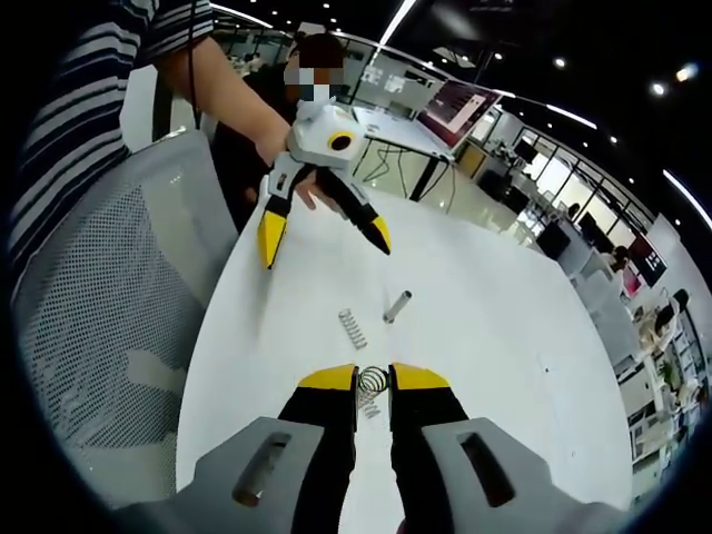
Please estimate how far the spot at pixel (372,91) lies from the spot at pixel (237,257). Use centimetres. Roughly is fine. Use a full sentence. Measured in 3D, the distance from the spot at pixel (372,91) to the spot at pixel (237,257) is 559cm.
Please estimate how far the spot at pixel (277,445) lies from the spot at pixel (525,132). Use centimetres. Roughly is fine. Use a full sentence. Measured in 3D, the distance from the spot at pixel (277,445) to the spot at pixel (525,132) is 688cm.
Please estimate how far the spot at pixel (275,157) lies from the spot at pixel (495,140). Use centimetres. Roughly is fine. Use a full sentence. Measured in 3D, the distance from the spot at pixel (275,157) to the spot at pixel (495,140) is 602cm.
